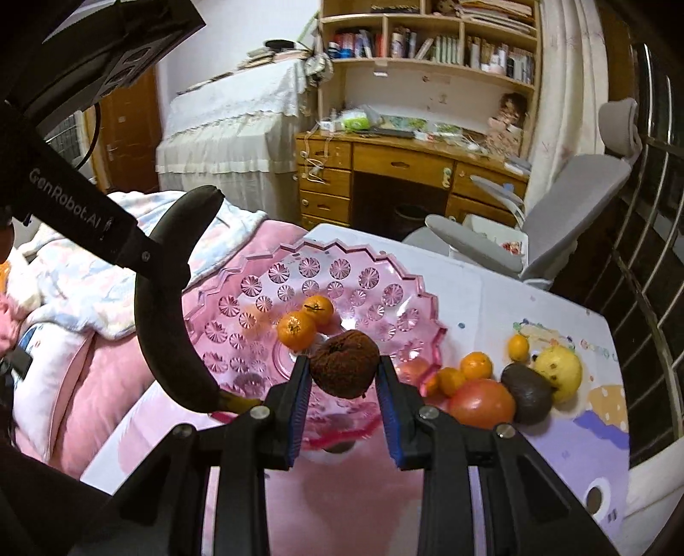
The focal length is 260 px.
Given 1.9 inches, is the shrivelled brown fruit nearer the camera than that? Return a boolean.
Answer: false
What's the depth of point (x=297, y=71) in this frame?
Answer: approx. 40.8 inches
